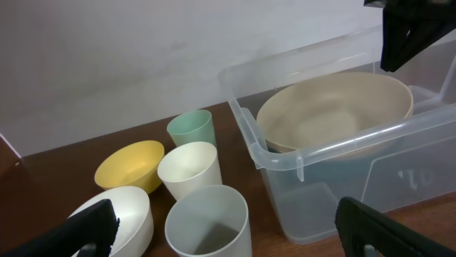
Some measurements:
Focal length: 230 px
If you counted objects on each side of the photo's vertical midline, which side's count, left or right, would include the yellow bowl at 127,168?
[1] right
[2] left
2
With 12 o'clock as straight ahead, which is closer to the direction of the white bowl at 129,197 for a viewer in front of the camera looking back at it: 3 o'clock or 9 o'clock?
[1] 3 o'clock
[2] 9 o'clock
1
